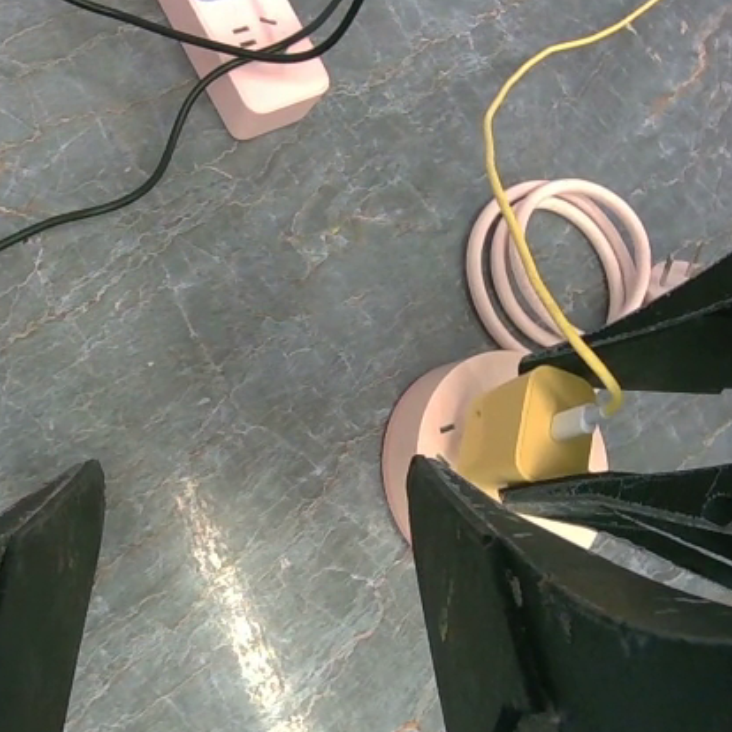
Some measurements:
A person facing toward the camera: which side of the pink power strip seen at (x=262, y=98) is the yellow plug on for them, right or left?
left
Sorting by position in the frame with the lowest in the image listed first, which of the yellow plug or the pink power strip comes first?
the yellow plug
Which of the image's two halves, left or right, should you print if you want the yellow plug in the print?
right
